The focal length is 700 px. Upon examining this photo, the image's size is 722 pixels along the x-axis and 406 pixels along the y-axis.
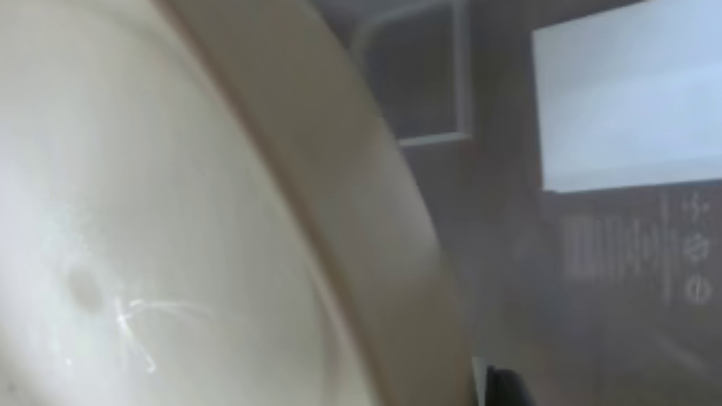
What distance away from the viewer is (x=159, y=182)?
0.13m

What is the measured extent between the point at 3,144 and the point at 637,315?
0.726ft

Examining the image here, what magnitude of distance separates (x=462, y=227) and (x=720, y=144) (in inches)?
4.98

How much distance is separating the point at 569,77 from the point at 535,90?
18 mm

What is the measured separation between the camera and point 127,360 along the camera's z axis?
14.9 cm

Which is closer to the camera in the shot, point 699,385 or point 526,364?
point 699,385

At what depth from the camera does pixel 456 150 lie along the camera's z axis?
331mm

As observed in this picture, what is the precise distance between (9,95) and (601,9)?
0.722 feet

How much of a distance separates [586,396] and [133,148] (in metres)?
0.22

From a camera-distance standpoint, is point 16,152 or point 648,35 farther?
point 648,35

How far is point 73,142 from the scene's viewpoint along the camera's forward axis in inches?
5.27

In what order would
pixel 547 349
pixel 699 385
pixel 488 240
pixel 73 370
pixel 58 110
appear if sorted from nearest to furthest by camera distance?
pixel 58 110 → pixel 73 370 → pixel 699 385 → pixel 547 349 → pixel 488 240

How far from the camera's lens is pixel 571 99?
0.928 feet

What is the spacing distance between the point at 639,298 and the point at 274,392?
0.18 metres

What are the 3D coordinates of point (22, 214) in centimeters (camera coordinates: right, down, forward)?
(-6.7, 0.2, 14.8)

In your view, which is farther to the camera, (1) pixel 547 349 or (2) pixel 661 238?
(1) pixel 547 349

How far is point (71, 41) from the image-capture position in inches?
4.91

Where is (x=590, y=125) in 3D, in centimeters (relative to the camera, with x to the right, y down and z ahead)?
(9.5, -3.2, 27.7)

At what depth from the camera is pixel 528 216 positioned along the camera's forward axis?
0.986ft

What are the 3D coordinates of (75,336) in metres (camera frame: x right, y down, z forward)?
(-0.058, 0.027, 0.154)

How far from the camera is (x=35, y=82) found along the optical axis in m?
0.13

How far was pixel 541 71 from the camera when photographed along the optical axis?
0.963 feet

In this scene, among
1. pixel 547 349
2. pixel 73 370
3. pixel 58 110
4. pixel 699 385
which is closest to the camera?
pixel 58 110
